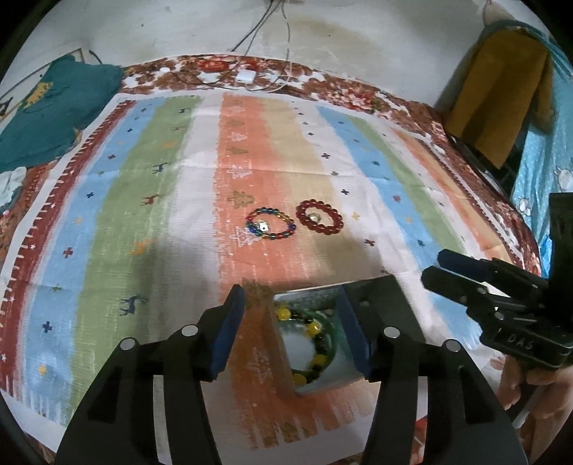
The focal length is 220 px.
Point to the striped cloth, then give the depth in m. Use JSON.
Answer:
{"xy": [143, 200], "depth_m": 0.274}

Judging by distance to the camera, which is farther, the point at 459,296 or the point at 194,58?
the point at 194,58

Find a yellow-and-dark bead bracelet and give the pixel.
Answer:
(319,352)

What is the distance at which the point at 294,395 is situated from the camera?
12.9 cm

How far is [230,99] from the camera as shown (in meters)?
0.546

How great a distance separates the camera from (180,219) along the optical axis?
0.901 ft

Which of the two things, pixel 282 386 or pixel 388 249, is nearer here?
pixel 282 386

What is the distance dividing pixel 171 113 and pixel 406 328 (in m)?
0.652

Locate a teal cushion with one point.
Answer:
[54, 107]

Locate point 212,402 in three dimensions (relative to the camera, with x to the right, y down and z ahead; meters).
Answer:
(-0.073, 0.154, 0.153)

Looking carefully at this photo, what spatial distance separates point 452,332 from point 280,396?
289 mm

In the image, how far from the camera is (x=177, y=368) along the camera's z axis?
55 mm

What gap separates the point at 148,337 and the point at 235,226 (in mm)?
183

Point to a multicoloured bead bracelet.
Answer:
[271,224]

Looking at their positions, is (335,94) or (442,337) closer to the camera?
(442,337)

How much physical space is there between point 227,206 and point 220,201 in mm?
15

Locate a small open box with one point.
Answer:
(331, 383)

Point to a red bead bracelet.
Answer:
[319, 216]

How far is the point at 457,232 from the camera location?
446 millimetres

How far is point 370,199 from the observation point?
0.410m

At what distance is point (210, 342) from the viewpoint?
0.072 m

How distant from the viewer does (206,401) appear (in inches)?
5.95

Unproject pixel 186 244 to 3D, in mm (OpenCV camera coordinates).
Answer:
(-130, 10, 254)
